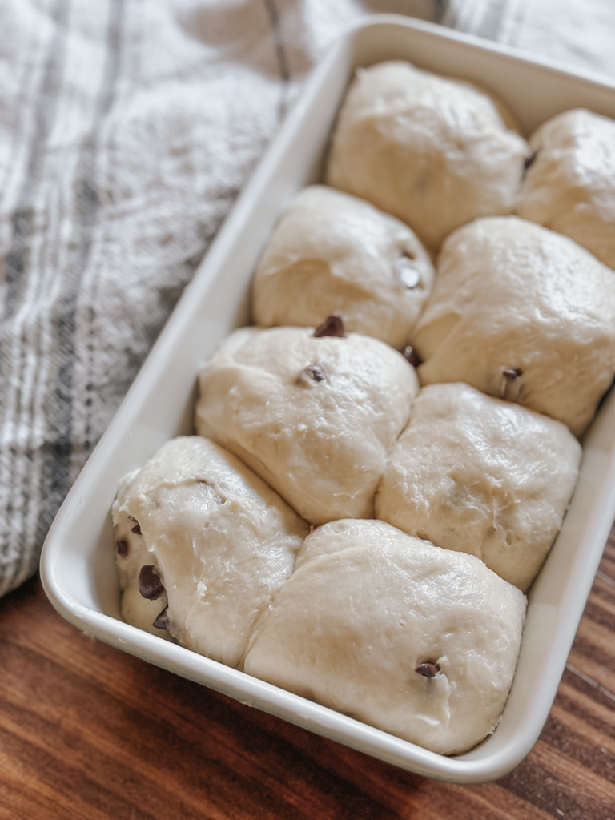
Which would the camera see as farther away: the point at x=10, y=570 or the chocolate chip brioche dough at x=395, y=634? Return JSON.

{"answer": "point at x=10, y=570"}

the depth at the point at x=296, y=640 (inches)? Return JSON.

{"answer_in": 13.6}

What's the z-distance of the point at x=513, y=672 from the camera (inches)? Return JSON.

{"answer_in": 13.9}

